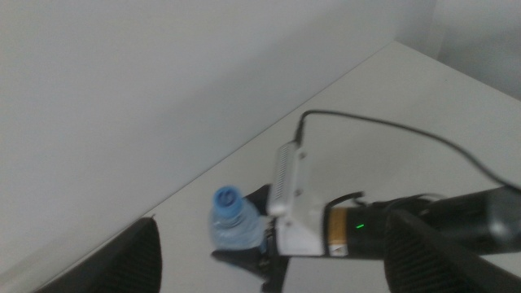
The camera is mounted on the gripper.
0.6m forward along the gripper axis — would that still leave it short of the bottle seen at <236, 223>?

No

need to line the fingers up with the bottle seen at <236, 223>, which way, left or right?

left

